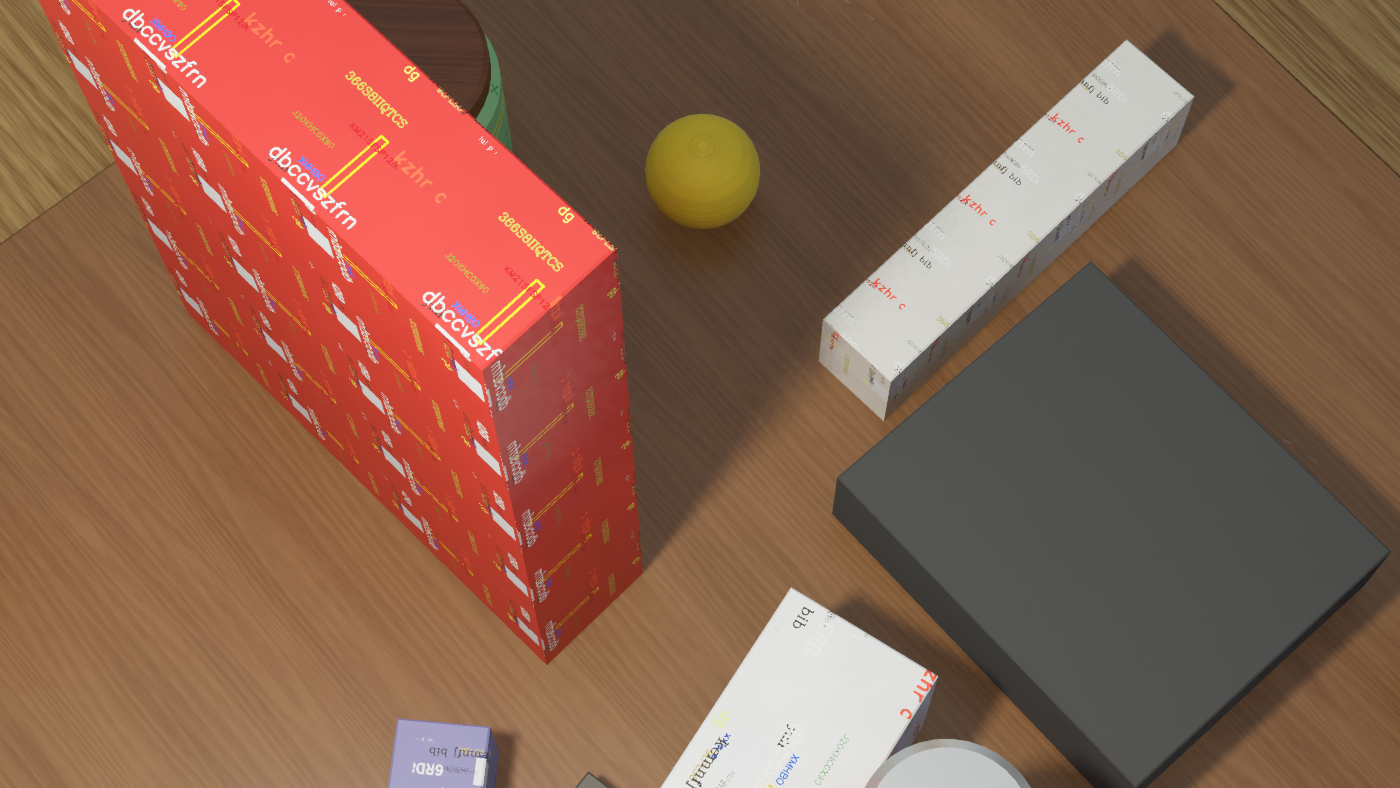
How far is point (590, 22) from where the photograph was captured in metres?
1.151

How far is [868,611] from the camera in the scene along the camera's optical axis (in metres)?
1.052

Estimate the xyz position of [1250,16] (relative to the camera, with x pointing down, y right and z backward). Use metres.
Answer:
(-0.299, 0.435, -2.051)

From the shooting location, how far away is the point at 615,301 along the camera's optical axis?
31.23 inches

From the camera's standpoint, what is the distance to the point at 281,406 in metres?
1.085

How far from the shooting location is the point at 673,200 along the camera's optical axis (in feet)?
3.547

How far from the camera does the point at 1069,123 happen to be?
1.080 m

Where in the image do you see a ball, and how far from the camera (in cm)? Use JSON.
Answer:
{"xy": [702, 171], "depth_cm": 107.3}

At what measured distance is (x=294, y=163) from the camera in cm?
77.0

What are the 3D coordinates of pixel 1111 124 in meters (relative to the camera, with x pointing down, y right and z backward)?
(-0.112, 0.171, -1.080)

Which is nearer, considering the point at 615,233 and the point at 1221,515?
the point at 1221,515

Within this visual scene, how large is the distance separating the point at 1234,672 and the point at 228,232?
0.414m

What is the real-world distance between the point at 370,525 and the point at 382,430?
13.1 cm

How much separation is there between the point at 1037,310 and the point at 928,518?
0.329 ft

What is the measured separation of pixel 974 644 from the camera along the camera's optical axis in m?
1.026

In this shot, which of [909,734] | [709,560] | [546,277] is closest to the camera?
[546,277]

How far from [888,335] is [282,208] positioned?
12.74 inches

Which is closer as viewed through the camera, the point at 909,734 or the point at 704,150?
the point at 909,734
